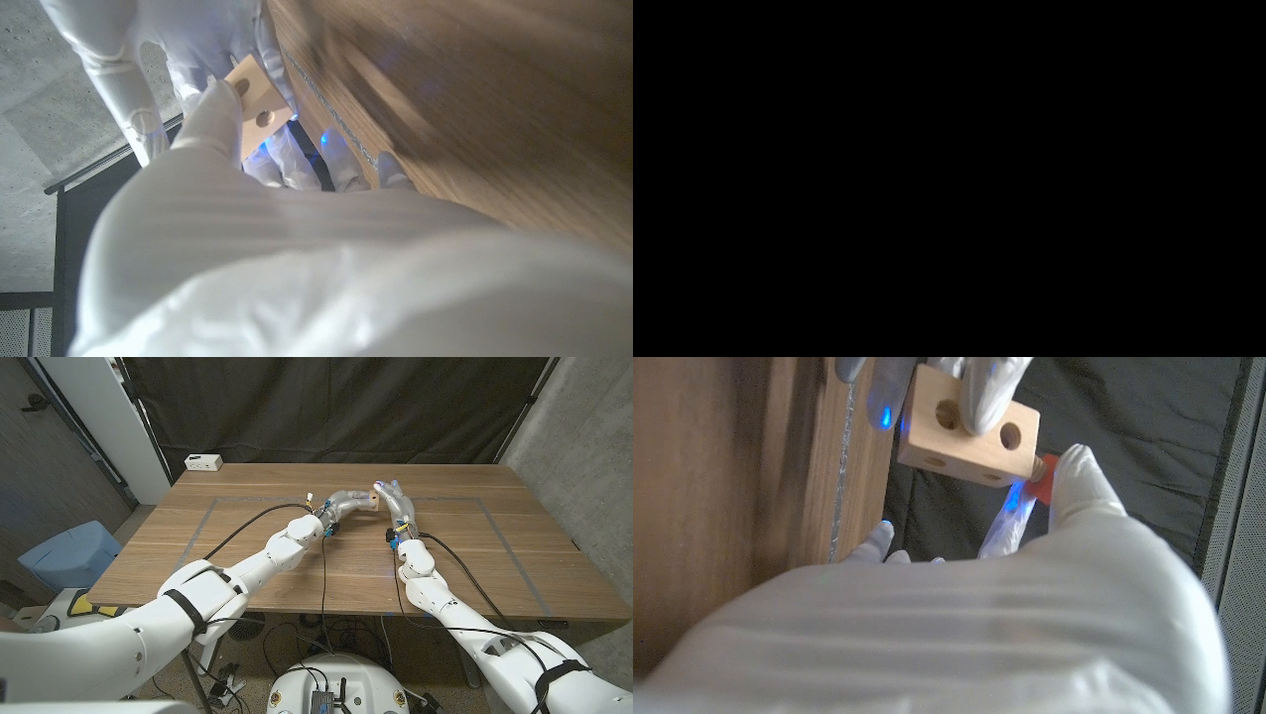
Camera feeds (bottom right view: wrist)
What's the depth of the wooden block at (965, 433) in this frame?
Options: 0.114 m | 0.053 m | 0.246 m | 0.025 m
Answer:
0.114 m
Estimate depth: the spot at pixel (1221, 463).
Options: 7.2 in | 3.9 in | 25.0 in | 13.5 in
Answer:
25.0 in
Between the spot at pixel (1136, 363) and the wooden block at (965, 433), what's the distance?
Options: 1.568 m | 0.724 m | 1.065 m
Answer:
0.724 m
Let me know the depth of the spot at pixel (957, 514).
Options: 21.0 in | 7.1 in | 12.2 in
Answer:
21.0 in
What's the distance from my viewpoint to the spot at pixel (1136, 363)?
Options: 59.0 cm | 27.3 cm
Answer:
59.0 cm
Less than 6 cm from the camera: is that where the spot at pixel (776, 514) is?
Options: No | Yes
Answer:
No
